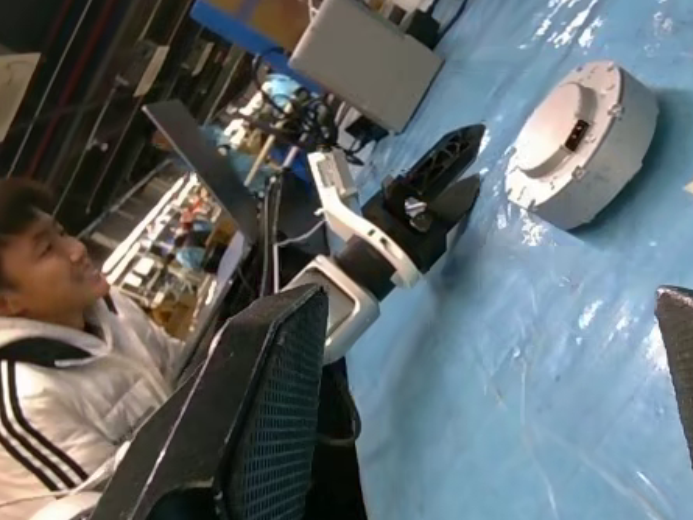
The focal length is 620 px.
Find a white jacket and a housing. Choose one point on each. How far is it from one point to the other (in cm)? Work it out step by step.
White jacket: at (42, 355), depth ≈ 95.9 cm
Housing: at (584, 147), depth ≈ 28.6 cm
Difference in the image plane ≈ 71.1 cm
Depth difference = 95.9 - 28.6 = 67.3 cm
Straight-line distance = √(difference in the image plane² + depth difference²) = √(71.1² + 67.3²) = 97.9 cm
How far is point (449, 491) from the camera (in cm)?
31.1
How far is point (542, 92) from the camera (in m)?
0.454
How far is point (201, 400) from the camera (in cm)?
6.8
